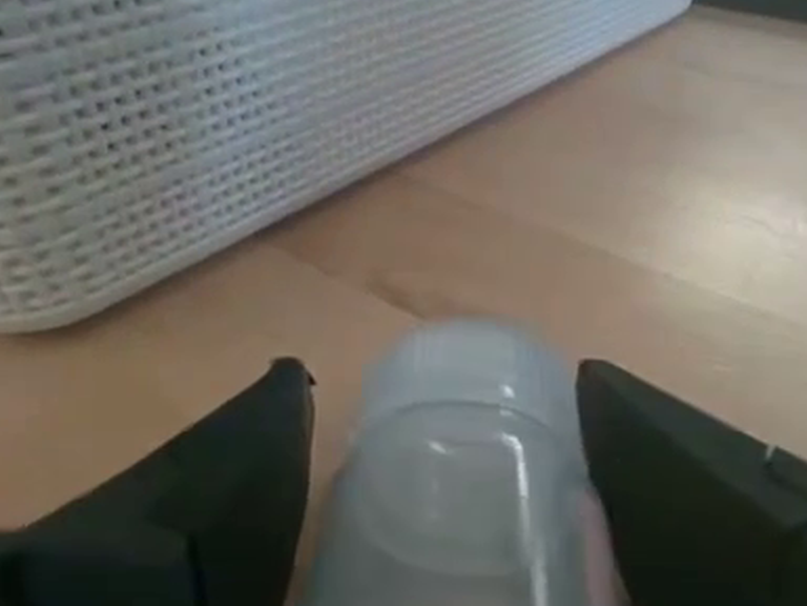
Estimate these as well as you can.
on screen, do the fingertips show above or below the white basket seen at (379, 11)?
below
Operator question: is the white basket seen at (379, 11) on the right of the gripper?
no
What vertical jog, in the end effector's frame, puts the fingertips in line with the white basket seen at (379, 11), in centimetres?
up by 5.6 cm
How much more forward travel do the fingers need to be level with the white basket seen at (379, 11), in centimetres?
6.2 cm
